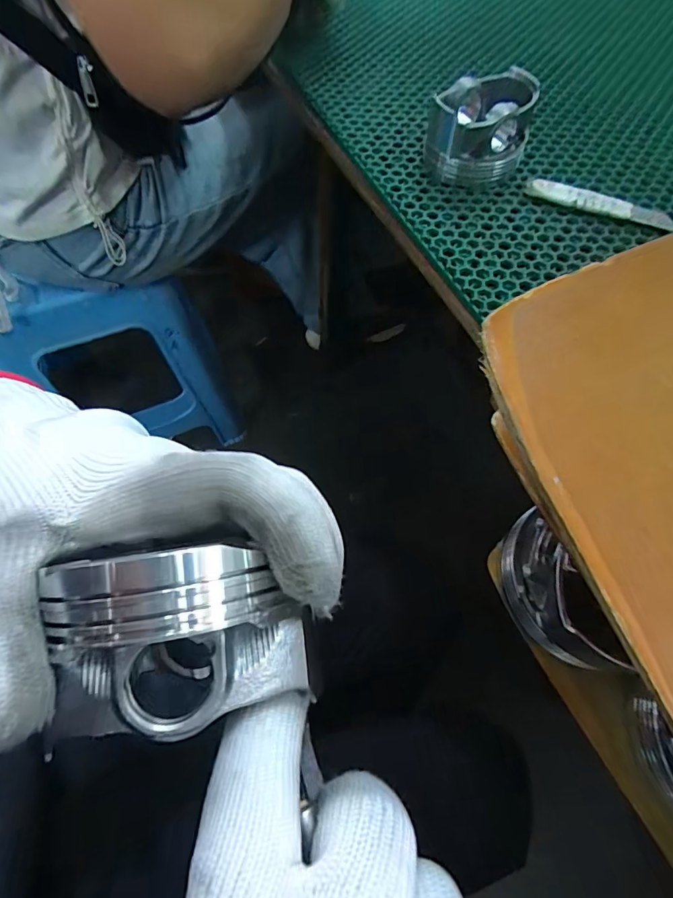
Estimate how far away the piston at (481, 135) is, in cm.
35.9
